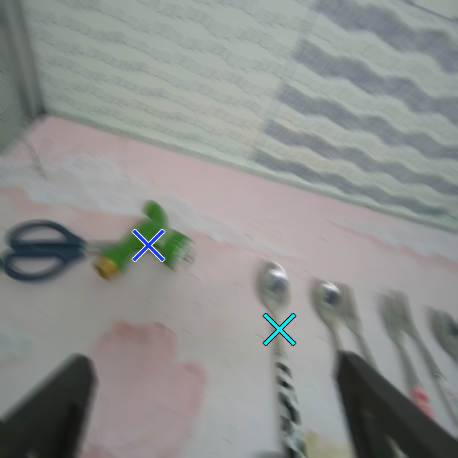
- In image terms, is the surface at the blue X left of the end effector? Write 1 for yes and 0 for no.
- 1
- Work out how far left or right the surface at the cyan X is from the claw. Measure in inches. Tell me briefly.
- 2.9 in right, roughly.
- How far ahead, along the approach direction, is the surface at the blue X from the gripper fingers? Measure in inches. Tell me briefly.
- Something like 7.8 in.
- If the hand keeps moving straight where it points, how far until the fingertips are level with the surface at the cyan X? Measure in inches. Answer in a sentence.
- The surface at the cyan X is 5.9 in ahead.
